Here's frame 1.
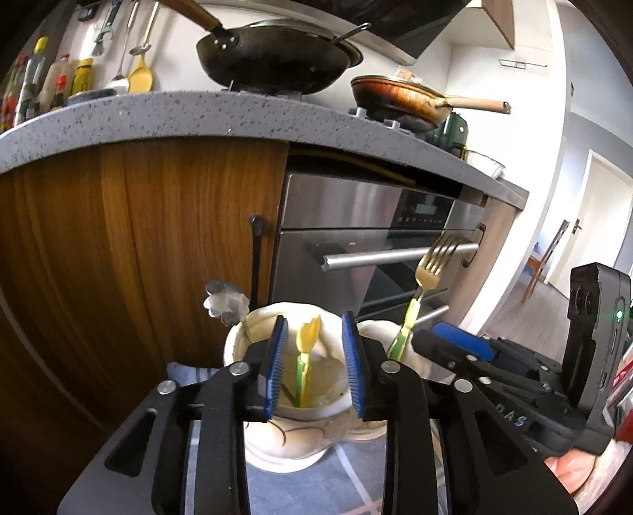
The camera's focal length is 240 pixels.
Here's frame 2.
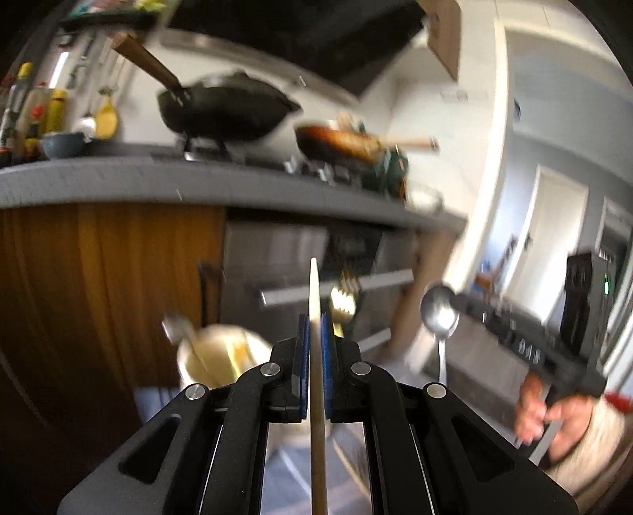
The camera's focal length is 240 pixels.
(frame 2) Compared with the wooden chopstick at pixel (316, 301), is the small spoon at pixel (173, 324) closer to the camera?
No.
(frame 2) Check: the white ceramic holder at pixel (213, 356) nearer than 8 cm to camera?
No.
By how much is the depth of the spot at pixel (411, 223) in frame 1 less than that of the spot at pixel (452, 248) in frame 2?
57.1 cm.
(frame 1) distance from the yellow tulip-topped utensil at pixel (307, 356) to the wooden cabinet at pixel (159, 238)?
Roughly 21.2 cm.
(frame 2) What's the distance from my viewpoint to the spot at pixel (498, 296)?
Roughly 277.6 cm.
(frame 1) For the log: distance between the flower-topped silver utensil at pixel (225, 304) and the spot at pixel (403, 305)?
Roughly 55.1 cm.
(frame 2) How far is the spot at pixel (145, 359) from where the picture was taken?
Roughly 30.9 cm.
